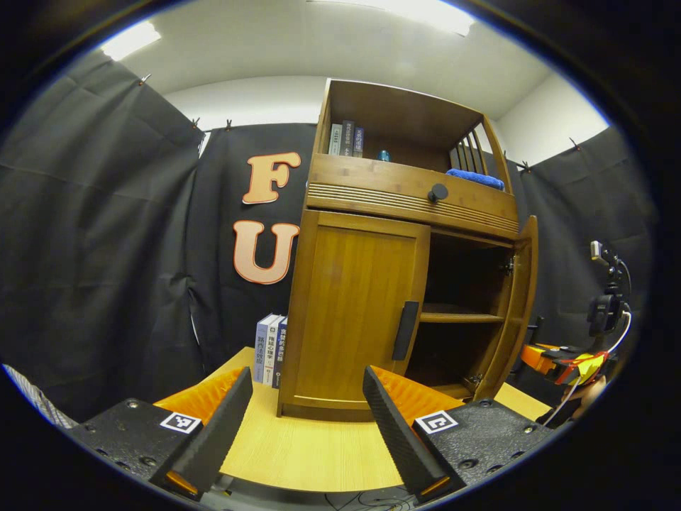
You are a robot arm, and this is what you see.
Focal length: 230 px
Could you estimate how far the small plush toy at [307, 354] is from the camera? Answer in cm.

I can't find the small plush toy in this picture.

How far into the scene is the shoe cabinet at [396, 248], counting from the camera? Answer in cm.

I'd estimate 44.3 centimetres.

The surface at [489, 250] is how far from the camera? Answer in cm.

I'd estimate 56.6 centimetres.

